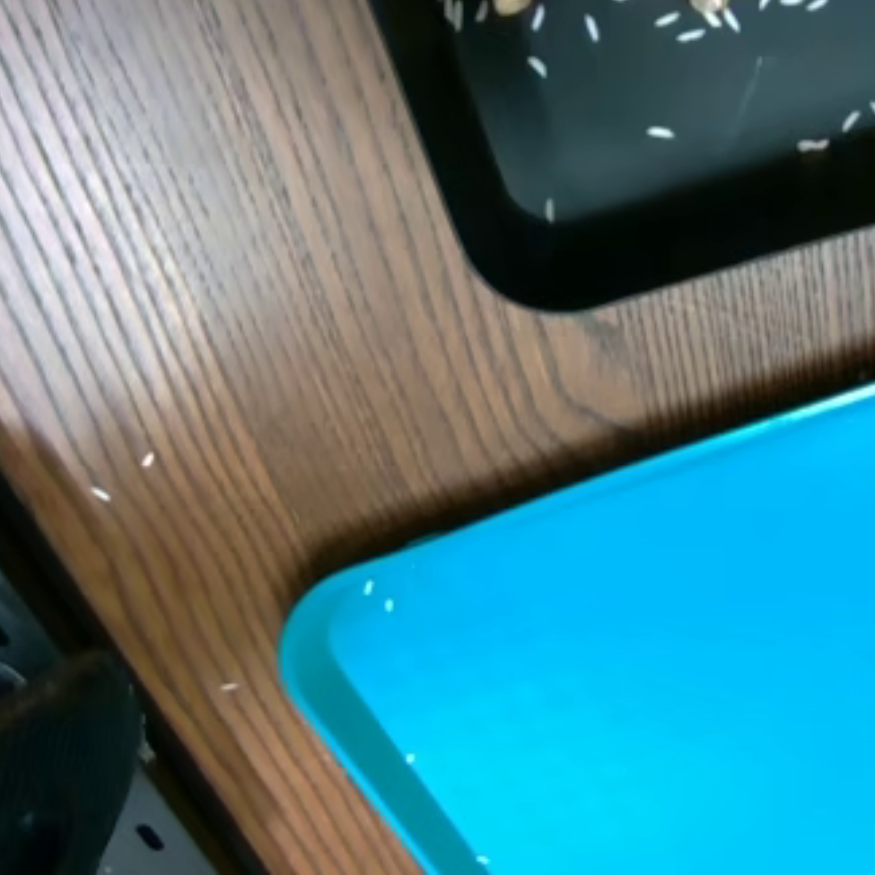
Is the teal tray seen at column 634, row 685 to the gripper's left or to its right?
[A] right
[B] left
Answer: A
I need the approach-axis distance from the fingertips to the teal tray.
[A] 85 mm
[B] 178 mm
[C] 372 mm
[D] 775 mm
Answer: B
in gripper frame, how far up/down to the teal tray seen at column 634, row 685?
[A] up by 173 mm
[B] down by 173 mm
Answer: B
